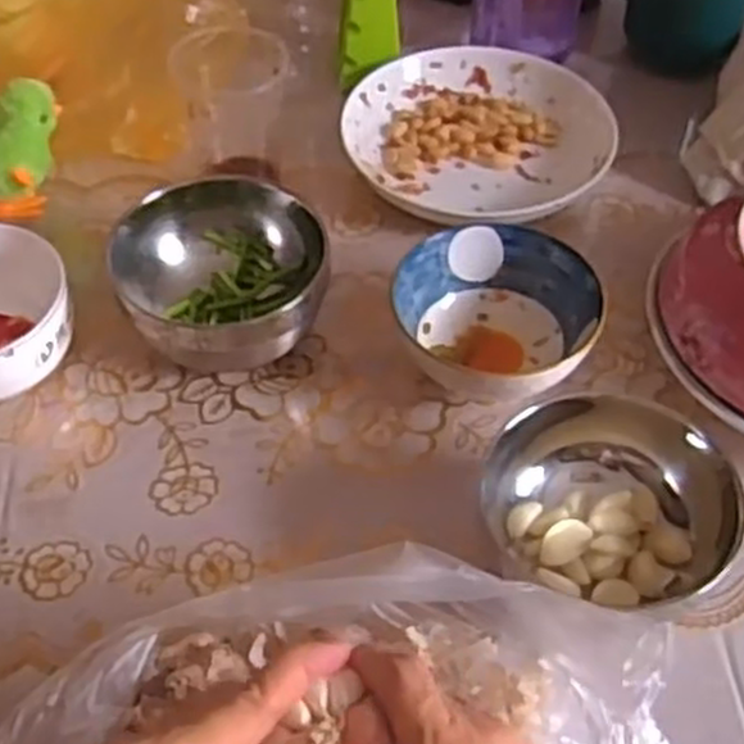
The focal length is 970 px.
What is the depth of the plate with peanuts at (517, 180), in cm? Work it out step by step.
Opposite edges: (340, 135), (618, 135)
Actual size ≈ 18.8 cm
Size in the image = 618 - 340 = 278 px
Depth = focal length * actual size / size in the image = 970 * 18.8 / 278 = 65.6 cm
